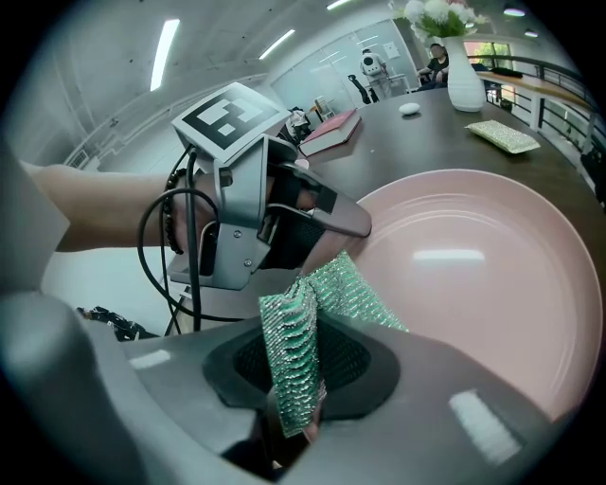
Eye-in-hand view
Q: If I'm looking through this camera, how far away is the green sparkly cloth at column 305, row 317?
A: 6.6 cm.
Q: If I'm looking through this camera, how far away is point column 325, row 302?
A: 9.4 cm.
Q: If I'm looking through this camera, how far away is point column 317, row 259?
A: 14.8 cm.
